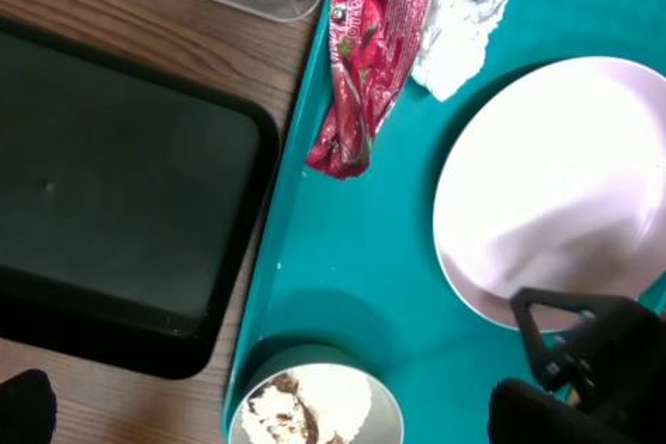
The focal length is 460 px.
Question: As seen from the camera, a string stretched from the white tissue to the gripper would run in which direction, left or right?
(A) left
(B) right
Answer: (A)

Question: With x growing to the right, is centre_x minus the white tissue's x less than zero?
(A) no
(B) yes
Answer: (B)

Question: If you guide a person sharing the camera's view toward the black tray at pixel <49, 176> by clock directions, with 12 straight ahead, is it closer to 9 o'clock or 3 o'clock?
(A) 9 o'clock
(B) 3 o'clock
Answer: (A)

